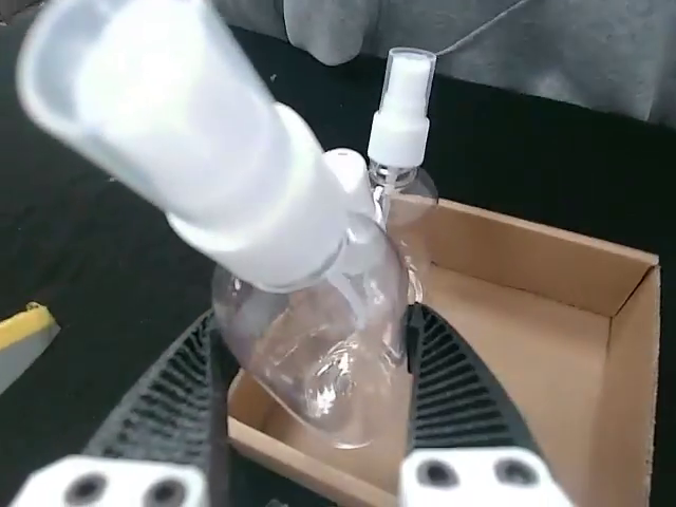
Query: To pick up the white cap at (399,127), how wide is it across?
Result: about 19mm
